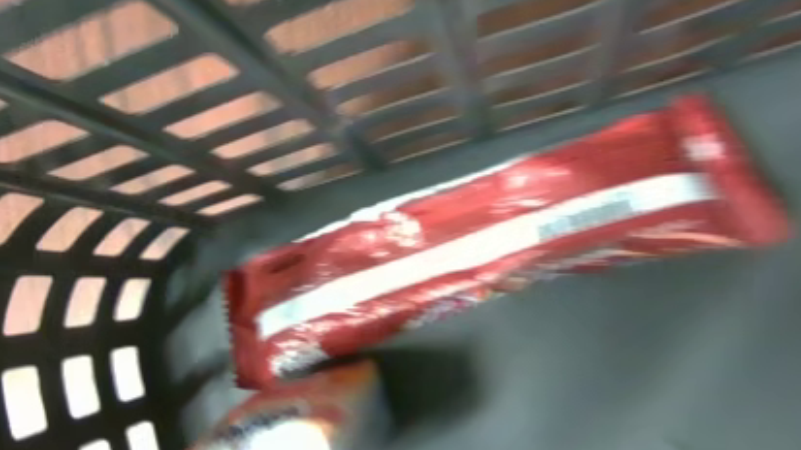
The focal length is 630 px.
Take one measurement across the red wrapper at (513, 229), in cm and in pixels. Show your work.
True span ~ 17.5 cm
Endpoints: (229, 309), (750, 164)
Span in pixels = sqrt((750 - 229)**2 + (309 - 164)**2) = 541 px
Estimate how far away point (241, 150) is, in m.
0.166
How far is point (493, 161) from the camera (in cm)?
19.9
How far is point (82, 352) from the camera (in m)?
0.211
